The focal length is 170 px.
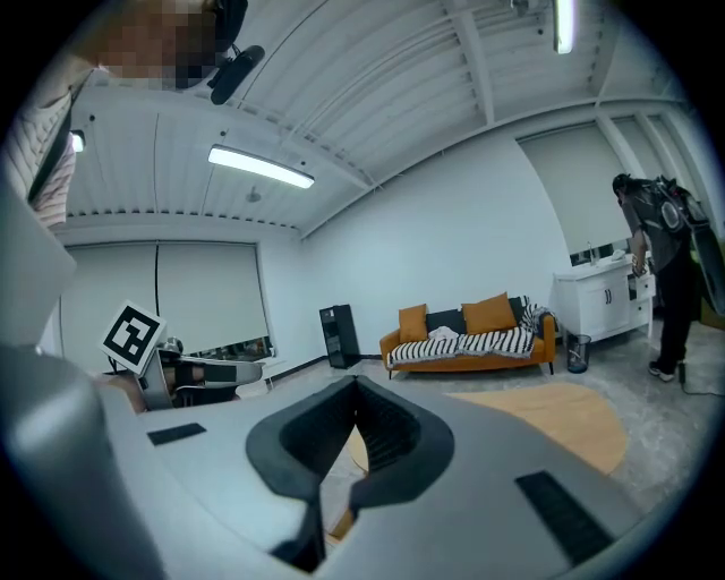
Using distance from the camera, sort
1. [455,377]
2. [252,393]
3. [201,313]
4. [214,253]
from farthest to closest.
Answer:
[214,253] > [201,313] > [252,393] > [455,377]

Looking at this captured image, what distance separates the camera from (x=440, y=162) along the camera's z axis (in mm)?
1835

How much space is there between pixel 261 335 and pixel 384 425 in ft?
10.56

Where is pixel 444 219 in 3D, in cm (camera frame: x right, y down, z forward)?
(106.5, -92.2, 191.2)

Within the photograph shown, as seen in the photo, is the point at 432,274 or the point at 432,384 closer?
the point at 432,384

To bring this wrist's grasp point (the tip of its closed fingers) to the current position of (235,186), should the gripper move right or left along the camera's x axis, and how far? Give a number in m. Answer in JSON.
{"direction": "left", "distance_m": 1.660}

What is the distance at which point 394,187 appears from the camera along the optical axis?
2.28 m

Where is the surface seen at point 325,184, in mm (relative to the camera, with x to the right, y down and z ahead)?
(-503, -1653, 2321)

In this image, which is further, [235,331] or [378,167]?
[235,331]

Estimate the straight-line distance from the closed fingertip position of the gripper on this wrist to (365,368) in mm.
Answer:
2576

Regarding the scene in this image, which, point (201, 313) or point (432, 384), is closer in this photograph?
point (432, 384)

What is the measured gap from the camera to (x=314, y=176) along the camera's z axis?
2094 millimetres

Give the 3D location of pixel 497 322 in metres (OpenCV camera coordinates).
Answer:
(1.394, 0.292, 1.440)

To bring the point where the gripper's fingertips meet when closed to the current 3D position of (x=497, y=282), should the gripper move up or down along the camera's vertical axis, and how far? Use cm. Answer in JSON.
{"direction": "up", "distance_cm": 17.2}

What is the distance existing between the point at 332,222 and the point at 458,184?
218.9 centimetres

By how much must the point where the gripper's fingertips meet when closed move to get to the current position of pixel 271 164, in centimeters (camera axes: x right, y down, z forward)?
(-86.3, -133.1, 125.8)

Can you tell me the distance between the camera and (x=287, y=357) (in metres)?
2.84

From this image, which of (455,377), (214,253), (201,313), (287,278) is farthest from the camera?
(287,278)

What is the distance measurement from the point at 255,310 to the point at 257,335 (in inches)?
17.18

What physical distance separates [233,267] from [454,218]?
3449 mm

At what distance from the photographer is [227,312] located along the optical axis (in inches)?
93.65

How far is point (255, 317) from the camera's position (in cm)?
272.3

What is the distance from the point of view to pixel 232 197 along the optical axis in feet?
6.50

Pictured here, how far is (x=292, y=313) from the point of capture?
3.10 metres

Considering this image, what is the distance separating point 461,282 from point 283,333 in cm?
289.5

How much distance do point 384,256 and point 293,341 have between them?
2.20 m

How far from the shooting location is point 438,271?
6.633 ft
